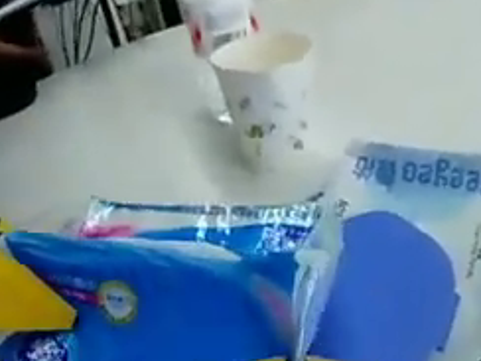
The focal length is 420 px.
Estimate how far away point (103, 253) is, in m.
0.145
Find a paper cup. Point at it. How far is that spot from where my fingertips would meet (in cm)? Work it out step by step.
Where the fingertips would meet: pixel (322, 349), depth ~ 12.8 cm
Paper cup: pixel (261, 75), depth ~ 24.3 cm
Forward = object depth - fingertip depth = 24.3 - 12.8 = 11.5 cm
Right of the fingertips ~ -2.7 cm
Down from the fingertips ~ -11.6 cm
Distance = sqrt(forward**2 + right**2 + down**2) = sqrt(11.5**2 + (-2.7)**2 + (-11.6)**2) = 16.6 cm
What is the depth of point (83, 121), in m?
0.418
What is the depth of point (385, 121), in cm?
32.6
